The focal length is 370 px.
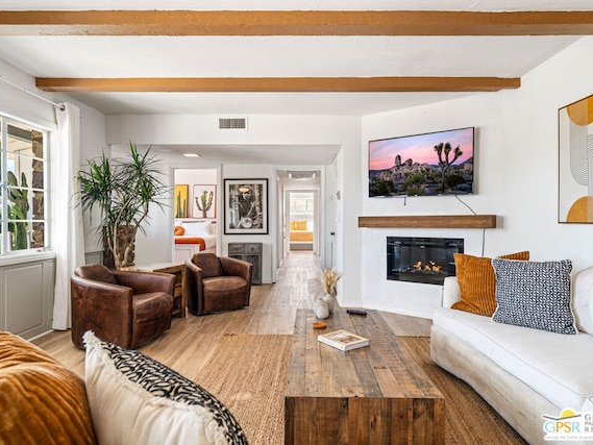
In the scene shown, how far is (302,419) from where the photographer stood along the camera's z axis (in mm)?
1568

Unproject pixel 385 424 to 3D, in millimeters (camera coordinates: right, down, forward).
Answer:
(376, 855, 1543)

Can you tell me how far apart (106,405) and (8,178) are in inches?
141

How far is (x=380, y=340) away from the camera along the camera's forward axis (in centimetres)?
222

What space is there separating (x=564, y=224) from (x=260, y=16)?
284 centimetres

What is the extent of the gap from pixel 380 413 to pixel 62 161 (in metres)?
3.88

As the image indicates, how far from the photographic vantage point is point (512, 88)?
360 centimetres

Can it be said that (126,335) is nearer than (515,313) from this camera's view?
No

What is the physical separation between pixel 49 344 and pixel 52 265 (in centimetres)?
81

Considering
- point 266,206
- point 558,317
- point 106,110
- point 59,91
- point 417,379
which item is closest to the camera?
point 417,379

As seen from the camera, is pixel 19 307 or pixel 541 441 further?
pixel 19 307

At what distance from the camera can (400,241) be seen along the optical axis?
4527 millimetres

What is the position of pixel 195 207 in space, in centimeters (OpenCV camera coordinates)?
(-264, -38, 965)

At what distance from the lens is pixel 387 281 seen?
464 cm

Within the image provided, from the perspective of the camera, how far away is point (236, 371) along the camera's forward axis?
111 inches

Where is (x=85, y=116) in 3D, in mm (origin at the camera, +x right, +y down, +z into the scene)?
(-2507, -1267, 4427)

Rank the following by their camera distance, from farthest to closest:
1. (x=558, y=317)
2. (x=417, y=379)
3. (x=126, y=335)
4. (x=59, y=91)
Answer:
(x=59, y=91) → (x=126, y=335) → (x=558, y=317) → (x=417, y=379)

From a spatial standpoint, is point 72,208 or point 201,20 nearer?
point 201,20

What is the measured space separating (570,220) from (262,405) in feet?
8.91

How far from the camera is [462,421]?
2.09 meters

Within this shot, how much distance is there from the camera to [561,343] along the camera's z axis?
6.59 feet

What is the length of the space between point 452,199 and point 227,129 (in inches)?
115

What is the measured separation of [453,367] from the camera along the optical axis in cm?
259
